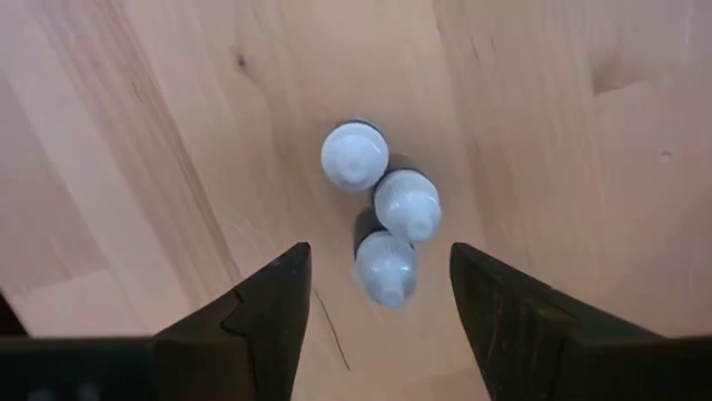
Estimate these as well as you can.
For the white cap at (354, 148) versus the white-capped bottle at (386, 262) in the camera frame, the vertical direction is up.
Relative to the white cap at (354, 148), the gripper is on the right.
